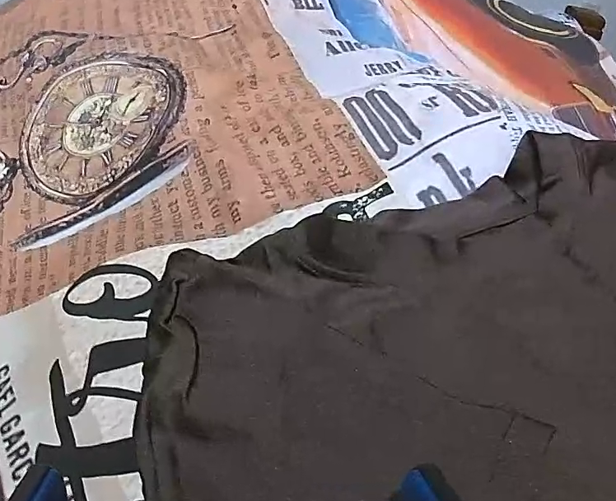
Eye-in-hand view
The spot at pixel (152,130) vs the spot at pixel (339,482), which is nearer the lens?
spot at pixel (339,482)
What depth would a depth sensor at the camera report for the spot at pixel (307,161) (inches)? Just the number.
11.1
the depth at the spot at pixel (231,394) (inches)? Just the number.
6.1
What depth would a depth sensor at the camera report for the spot at pixel (358,101) (inches)? Just the number.
11.9
